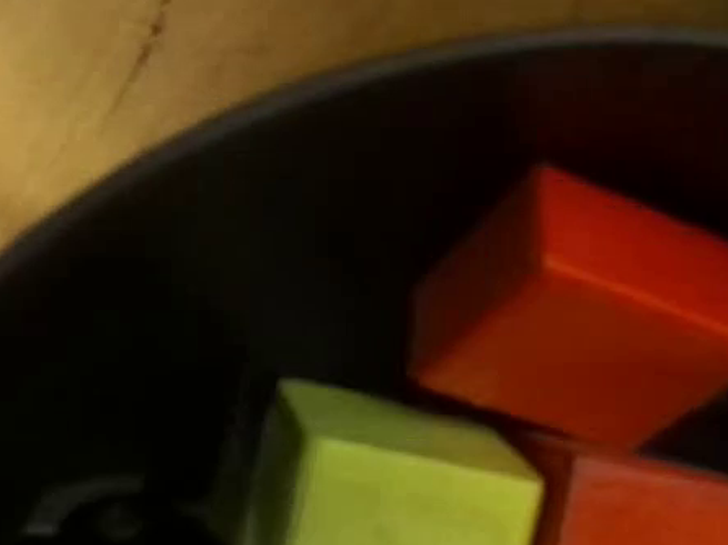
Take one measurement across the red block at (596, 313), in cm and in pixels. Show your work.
Physical size ≈ 2.9 cm
Endpoints: (549, 426), (641, 206)
Size in the image = √((641 - 549)² + (426 - 206)²) = 238 px
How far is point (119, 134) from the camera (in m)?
0.165
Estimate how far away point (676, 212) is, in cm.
14.2
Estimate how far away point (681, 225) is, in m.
0.141
